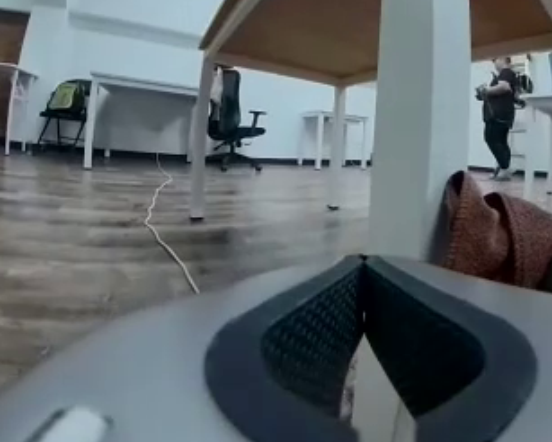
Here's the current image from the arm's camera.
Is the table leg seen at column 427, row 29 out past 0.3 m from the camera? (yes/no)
no
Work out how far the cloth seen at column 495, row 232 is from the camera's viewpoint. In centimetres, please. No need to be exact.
~12 cm
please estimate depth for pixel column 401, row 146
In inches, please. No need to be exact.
~6 in
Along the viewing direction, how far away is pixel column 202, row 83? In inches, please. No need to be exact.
~41 in
